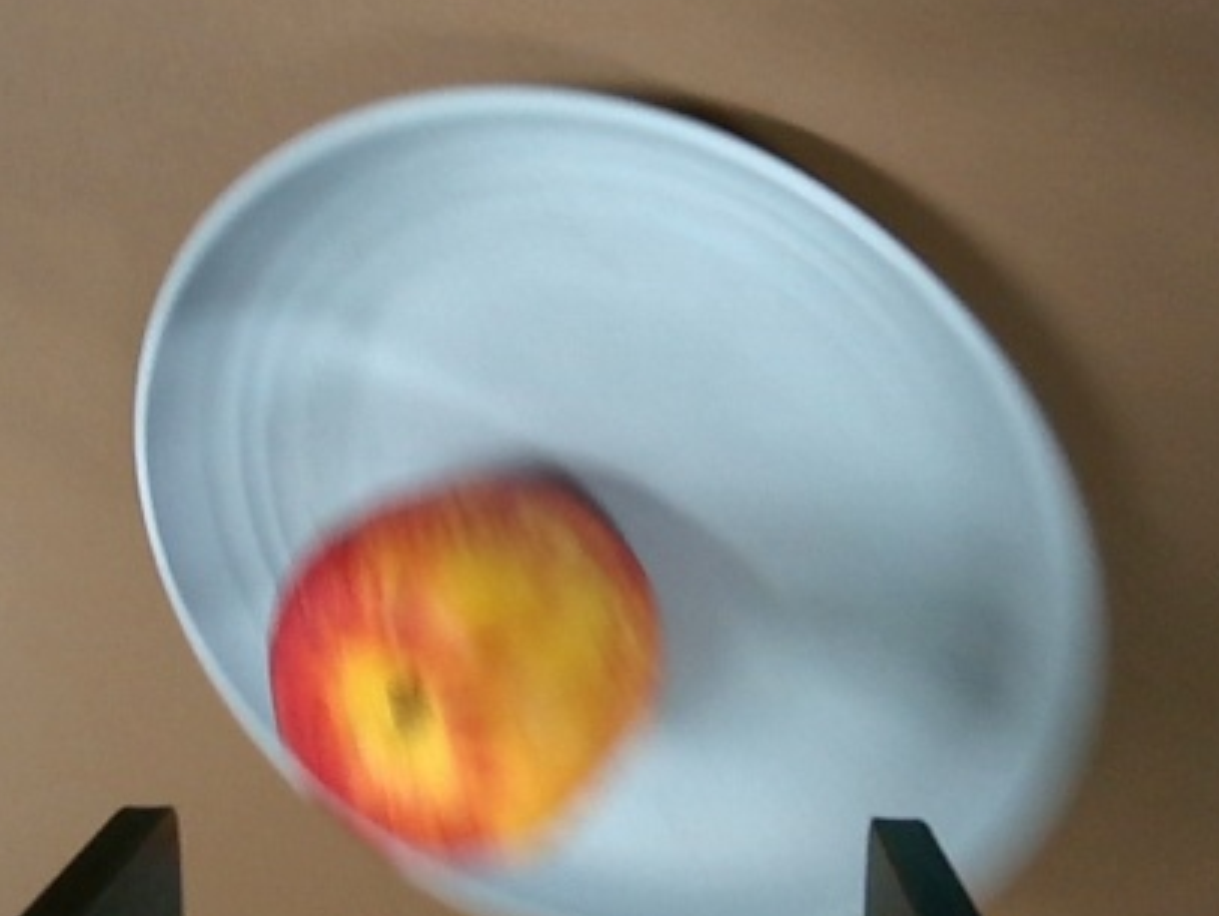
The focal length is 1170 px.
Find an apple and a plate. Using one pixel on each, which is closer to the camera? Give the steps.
Apple: at (463, 644), depth ≈ 20.0 cm
Plate: at (472, 280), depth ≈ 23.3 cm
Compare the depths: 20.0 < 23.3
Closer: apple
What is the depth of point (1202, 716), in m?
0.23
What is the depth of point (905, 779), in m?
0.24
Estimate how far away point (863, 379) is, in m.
0.21
